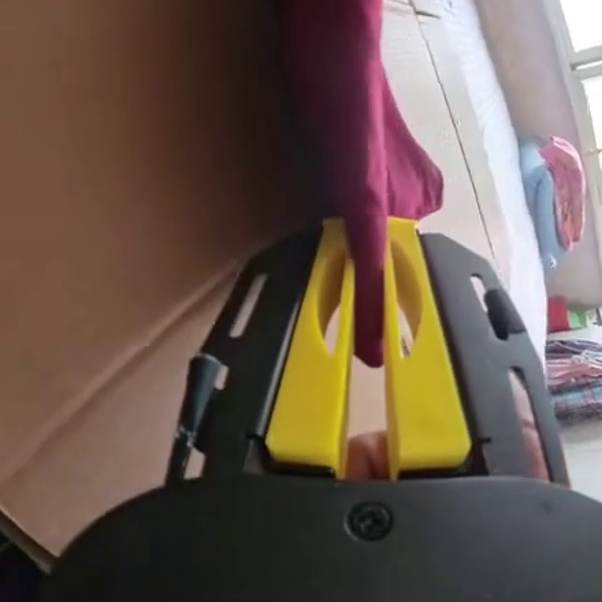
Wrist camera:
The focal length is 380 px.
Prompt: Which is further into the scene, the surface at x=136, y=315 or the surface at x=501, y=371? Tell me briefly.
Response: It's the surface at x=136, y=315.

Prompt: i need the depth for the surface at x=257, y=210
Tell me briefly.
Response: I'd estimate 0.178 metres.

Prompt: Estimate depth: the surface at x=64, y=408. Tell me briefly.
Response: 0.109 metres from the camera.

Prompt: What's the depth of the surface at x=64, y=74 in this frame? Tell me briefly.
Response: 0.106 metres from the camera.

